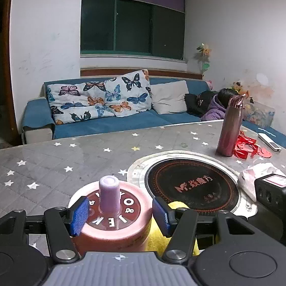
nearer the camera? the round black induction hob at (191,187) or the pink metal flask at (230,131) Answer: round black induction hob
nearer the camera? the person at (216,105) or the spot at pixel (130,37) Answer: person at (216,105)
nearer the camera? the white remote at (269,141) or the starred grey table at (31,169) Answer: starred grey table
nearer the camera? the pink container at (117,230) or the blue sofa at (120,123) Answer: pink container
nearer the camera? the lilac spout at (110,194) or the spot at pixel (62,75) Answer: lilac spout at (110,194)
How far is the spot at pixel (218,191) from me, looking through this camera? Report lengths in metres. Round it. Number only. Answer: 0.42
